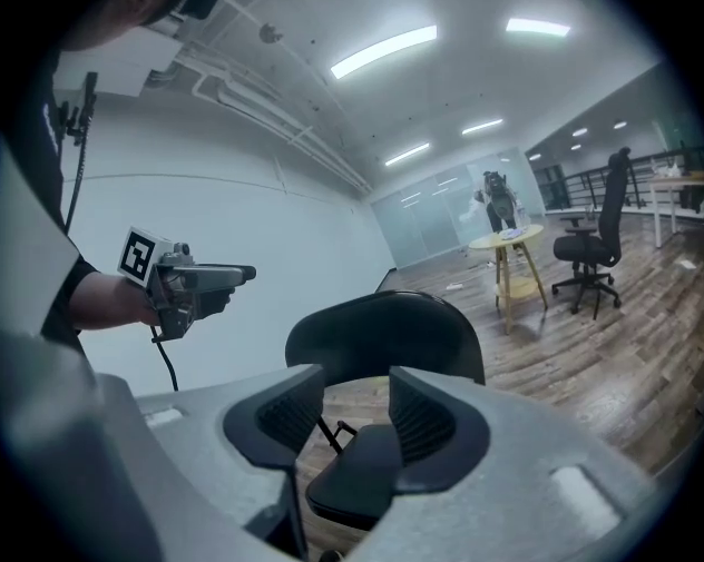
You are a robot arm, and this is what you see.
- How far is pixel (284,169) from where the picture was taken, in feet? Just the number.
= 6.4
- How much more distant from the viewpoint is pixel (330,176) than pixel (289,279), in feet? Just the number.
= 5.6
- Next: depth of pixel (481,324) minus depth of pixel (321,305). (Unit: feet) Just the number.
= -2.1
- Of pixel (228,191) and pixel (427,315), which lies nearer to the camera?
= pixel (427,315)
